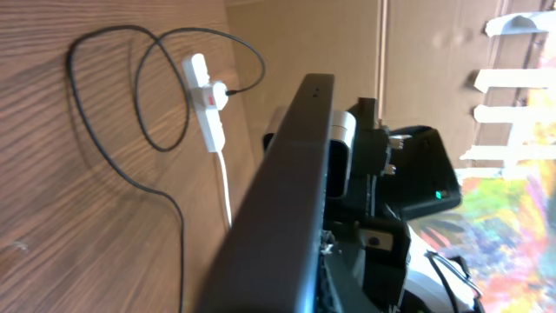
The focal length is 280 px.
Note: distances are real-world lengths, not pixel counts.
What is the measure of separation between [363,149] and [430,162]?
0.10 meters

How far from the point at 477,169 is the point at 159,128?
101.2cm

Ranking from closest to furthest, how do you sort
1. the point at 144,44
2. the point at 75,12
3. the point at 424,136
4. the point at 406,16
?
1. the point at 424,136
2. the point at 75,12
3. the point at 144,44
4. the point at 406,16

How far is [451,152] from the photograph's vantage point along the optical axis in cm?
93.7

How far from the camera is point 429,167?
0.20 meters

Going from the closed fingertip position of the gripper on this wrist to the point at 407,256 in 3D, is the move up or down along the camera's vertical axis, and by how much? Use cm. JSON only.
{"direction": "down", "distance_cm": 2.3}

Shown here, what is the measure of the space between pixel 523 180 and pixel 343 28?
81.2 cm

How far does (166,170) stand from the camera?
458 mm

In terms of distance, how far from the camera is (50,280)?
0.842 ft

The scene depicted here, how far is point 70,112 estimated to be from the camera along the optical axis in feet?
0.94

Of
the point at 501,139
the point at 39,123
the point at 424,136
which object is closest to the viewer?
the point at 424,136

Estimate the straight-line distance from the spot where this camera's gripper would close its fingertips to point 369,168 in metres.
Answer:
0.07

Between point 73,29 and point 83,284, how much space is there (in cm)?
26.9

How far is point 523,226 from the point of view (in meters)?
1.05

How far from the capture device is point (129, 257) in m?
0.36

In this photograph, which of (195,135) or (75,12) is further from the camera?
(195,135)

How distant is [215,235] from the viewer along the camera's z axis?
63.5cm

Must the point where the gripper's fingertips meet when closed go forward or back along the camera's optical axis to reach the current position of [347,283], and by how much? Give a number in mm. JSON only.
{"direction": "back", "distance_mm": 28}

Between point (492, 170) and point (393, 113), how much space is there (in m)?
0.41

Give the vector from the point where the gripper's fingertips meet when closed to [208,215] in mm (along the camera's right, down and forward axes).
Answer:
(-150, 92, 514)

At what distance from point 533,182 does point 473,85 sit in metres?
0.44

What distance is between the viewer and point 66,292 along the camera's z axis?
0.887 ft

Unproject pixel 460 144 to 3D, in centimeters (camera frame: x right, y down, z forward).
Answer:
(59.5, -4.0, 92.0)

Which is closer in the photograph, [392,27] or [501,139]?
[392,27]

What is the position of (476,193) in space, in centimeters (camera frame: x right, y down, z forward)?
(70.9, 13.0, 100.2)

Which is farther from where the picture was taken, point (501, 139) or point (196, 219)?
point (501, 139)

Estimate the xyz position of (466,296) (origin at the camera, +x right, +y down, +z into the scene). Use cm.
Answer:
(24.4, 18.1, 36.4)
